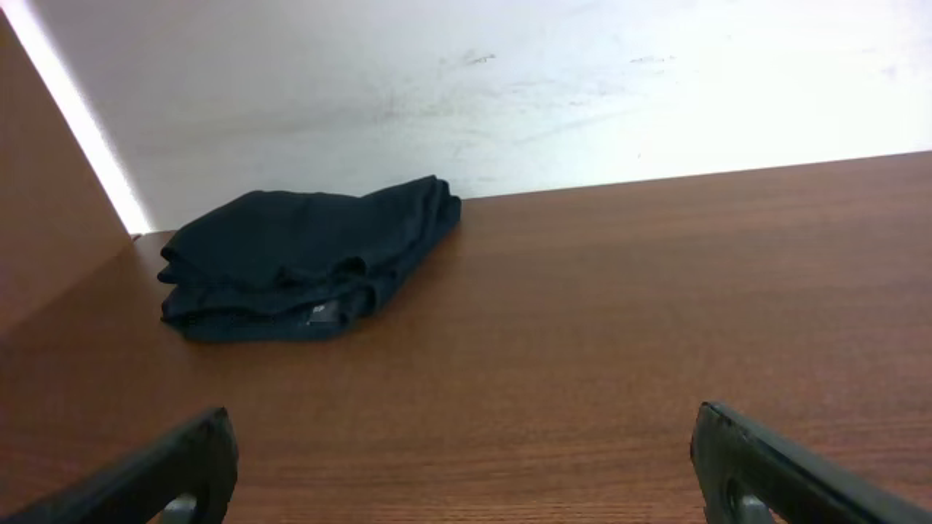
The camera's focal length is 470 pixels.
Counting only the direction the gripper points, the navy garment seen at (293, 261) is ahead of the jaw tips by 35.7 centimeters.
Relative to the jaws, the side-to-side position of the navy garment is 17.6 centimeters to the left.
